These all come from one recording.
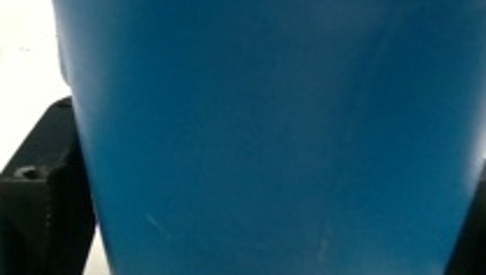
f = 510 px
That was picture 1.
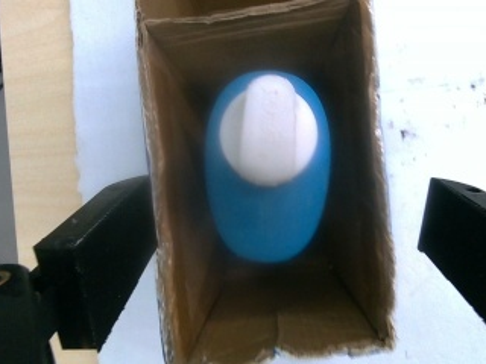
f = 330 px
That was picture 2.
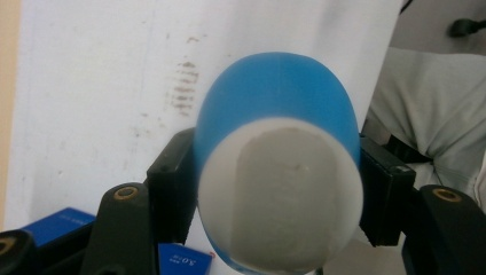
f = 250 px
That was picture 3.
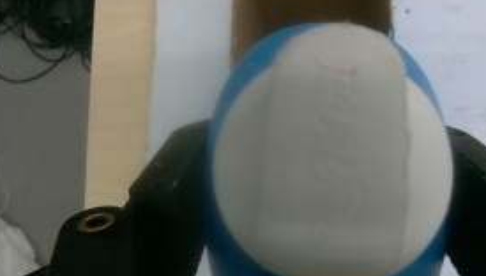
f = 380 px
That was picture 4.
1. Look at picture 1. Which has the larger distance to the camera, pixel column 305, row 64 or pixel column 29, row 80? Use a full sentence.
Of the pair pixel column 305, row 64 and pixel column 29, row 80, the one farther out is pixel column 29, row 80.
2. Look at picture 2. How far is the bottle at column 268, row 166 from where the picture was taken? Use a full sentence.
The photo places the bottle at column 268, row 166 at a depth of 10.4 centimeters.
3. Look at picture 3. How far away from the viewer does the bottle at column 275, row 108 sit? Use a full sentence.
As far as I can tell, the bottle at column 275, row 108 is 6.8 centimeters from the camera.
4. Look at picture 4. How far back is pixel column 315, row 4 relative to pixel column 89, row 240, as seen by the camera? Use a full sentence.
From the viewpoint, pixel column 315, row 4 is farther than pixel column 89, row 240 by approximately 25.4 centimeters.
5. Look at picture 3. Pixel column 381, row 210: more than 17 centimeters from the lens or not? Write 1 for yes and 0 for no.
0
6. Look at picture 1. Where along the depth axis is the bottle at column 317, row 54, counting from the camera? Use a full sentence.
The camera depth at the bottle at column 317, row 54 is 4.6 centimeters.
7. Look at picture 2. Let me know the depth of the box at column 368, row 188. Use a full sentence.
The camera sees the box at column 368, row 188 at a depth of 14.0 centimeters.
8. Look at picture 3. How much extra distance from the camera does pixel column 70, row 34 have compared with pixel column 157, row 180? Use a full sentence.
Along the optical axis, pixel column 70, row 34 is offset behind pixel column 157, row 180 by 27.7 centimeters.
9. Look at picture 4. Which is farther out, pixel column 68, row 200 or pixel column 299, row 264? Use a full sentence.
Between pixel column 299, row 264 and pixel column 68, row 200, the one that lies farther from the camera is pixel column 68, row 200.
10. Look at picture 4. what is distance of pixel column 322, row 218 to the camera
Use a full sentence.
Pixel column 322, row 218 lies at roughly 6.2 centimeters from the camera.
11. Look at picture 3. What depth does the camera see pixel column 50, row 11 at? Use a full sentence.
From where the picture was taken, pixel column 50, row 11 is about 35.0 centimeters away.
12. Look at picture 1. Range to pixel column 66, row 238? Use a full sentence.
The range from the camera to pixel column 66, row 238 is 7.9 centimeters.
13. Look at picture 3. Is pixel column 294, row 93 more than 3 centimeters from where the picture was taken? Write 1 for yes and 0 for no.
1
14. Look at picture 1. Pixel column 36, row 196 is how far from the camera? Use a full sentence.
The camera depth at pixel column 36, row 196 is 7.2 centimeters.
